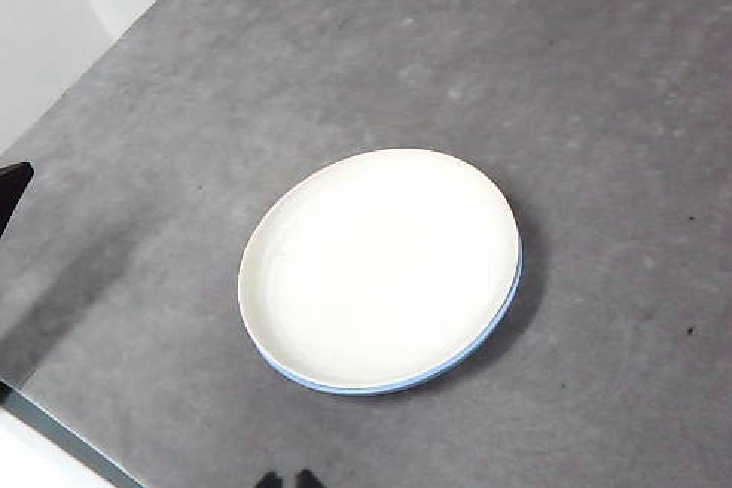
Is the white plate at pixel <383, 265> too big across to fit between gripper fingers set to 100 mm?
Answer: Yes
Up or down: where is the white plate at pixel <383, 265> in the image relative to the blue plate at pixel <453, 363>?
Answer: Up
